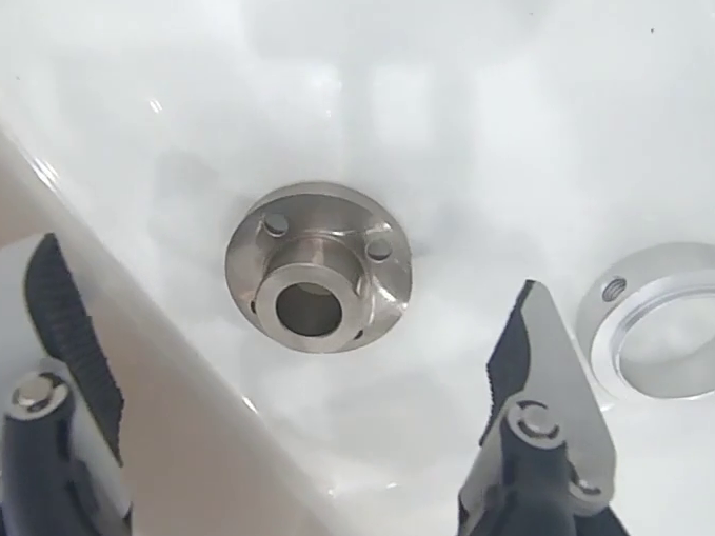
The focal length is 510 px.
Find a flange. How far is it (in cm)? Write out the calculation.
Position in the image: (318, 280)
Endpoints: (224, 268), (411, 268)
Size in pixels = 411 - 224 = 187 px
Real size: about 5.2 cm
Distance from the camera = focal length * real size / size in pixels = 510 * 5.2 / 187 = 14.2 cm
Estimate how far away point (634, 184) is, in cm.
12.8
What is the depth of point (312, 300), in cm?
13.8
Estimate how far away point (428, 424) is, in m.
0.183
